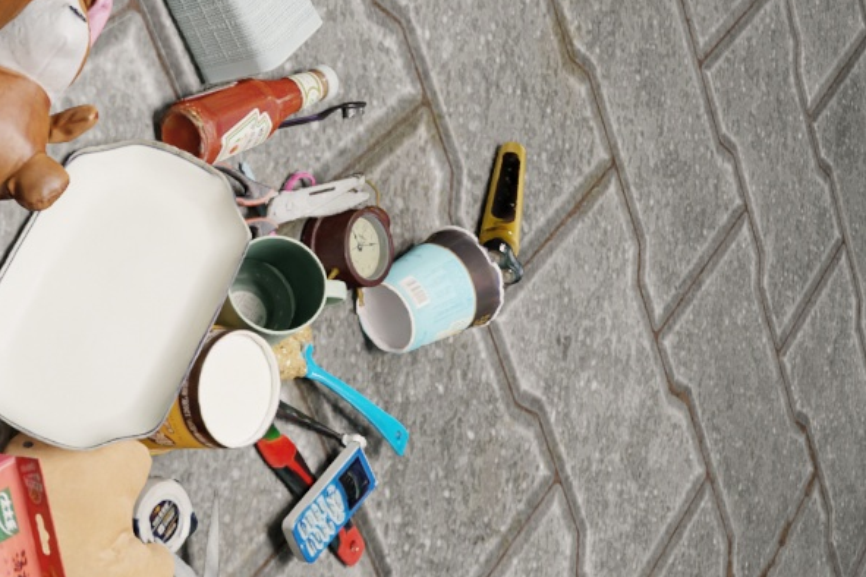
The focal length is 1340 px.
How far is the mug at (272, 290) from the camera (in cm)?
112.5
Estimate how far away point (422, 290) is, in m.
1.28
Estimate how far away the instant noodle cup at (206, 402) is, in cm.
107.9
